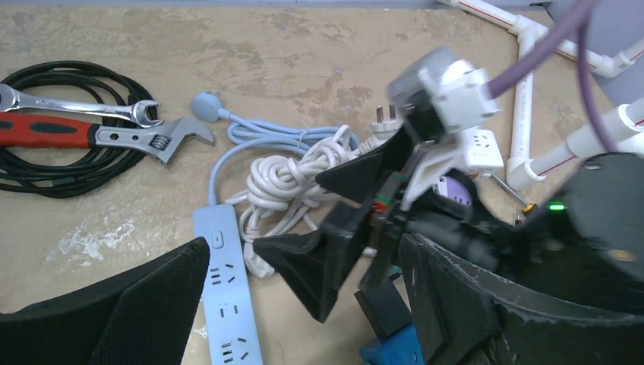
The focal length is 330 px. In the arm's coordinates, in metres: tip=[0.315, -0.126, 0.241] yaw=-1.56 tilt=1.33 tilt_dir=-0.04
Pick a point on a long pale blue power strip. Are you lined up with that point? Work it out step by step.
Long pale blue power strip: at (233, 340)
Where the gripper would land if lowered vertically: (287, 281)
Gap right in the image ~ -0.037 m
Gap up in the image ~ -0.036 m
Image right, in the arm's axes = (cos(yaw), sin(yaw)) = (cos(-1.56), sin(-1.56)) = (0.011, -1.000)
Image up, in the arm's axes = (-sin(yaw), cos(yaw)) = (1.000, 0.011)
Move = gap right * image right + gap up * image up = -0.037 * (0.011, -1.000) + (-0.036) * (1.000, 0.011) = (-0.036, 0.037) m
Goal = tip + move = (0.315, -0.126) + (-0.036, 0.037) = (0.279, -0.089) m
Distance to move = sqrt((-0.036)**2 + 0.037**2) = 0.052 m
Lined up (within 0.02 m)? 0.052 >= 0.02, so no
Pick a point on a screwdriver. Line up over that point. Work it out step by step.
Screwdriver: at (519, 199)
Where the gripper would land if lowered vertically: (287, 281)
Gap right in the image ~ 0.340 m
Gap up in the image ~ 0.150 m
Image right, in the arm's axes = (cos(yaw), sin(yaw)) = (cos(-1.56), sin(-1.56)) = (0.011, -1.000)
Image up, in the arm's axes = (-sin(yaw), cos(yaw)) = (1.000, 0.011)
Move = gap right * image right + gap up * image up = 0.340 * (0.011, -1.000) + 0.150 * (1.000, 0.011) = (0.154, -0.338) m
Goal = tip + move = (0.315, -0.126) + (0.154, -0.338) = (0.469, -0.464) m
Distance to move = sqrt(0.154**2 + (-0.338)**2) = 0.371 m
Lined up before moving (within 0.02 m)? 0.371 >= 0.02, so no
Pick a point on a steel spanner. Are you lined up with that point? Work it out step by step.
Steel spanner: at (17, 100)
Where the gripper would land if lowered vertically: (287, 281)
Gap right in the image ~ -0.288 m
Gap up in the image ~ 0.190 m
Image right, in the arm's axes = (cos(yaw), sin(yaw)) = (cos(-1.56), sin(-1.56)) = (0.011, -1.000)
Image up, in the arm's axes = (-sin(yaw), cos(yaw)) = (1.000, 0.011)
Move = gap right * image right + gap up * image up = -0.288 * (0.011, -1.000) + 0.190 * (1.000, 0.011) = (0.187, 0.290) m
Goal = tip + move = (0.315, -0.126) + (0.187, 0.290) = (0.502, 0.164) m
Distance to move = sqrt(0.187**2 + 0.290**2) = 0.345 m
Lined up (within 0.02 m)? 0.345 >= 0.02, so no
